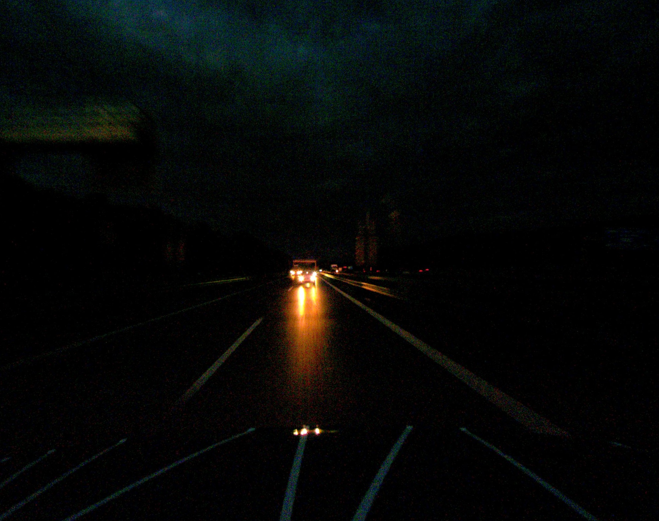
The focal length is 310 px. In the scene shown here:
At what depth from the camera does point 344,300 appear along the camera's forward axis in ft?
52.1

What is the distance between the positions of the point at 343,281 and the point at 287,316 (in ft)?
55.3

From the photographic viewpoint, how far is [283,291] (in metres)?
22.6

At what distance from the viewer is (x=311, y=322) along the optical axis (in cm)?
932

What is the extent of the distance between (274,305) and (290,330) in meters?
5.88

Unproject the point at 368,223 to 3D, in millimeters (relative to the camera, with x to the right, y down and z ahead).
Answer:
(3089, -2963, 24913)

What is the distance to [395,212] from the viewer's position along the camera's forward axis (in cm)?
1395

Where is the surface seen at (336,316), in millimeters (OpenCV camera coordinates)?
(246, 1949, 10604)

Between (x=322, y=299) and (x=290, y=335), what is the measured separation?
9.09m

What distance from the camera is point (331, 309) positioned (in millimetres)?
12471

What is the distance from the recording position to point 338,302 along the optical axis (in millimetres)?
14964

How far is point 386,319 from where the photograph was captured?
988 centimetres

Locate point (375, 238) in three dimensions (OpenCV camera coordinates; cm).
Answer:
(376, -182, 2532)

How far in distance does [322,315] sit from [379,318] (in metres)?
2.01

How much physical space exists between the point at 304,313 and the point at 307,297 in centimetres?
645

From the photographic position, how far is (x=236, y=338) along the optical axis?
24.0 feet

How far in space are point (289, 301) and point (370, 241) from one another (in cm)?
1148

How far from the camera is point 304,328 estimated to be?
8551mm
